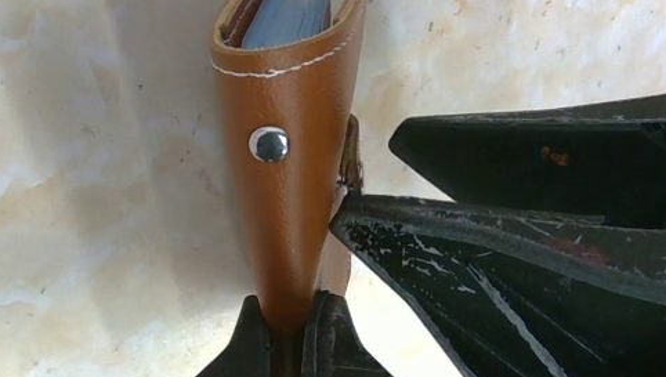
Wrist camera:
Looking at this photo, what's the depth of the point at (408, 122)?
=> Looks like 17cm.
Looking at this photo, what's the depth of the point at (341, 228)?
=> Looks like 15cm.
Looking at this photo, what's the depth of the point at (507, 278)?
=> Looks like 13cm.
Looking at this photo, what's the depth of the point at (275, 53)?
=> Looks like 10cm.
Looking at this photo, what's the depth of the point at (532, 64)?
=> Looks like 25cm.
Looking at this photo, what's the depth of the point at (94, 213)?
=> Looks like 15cm.
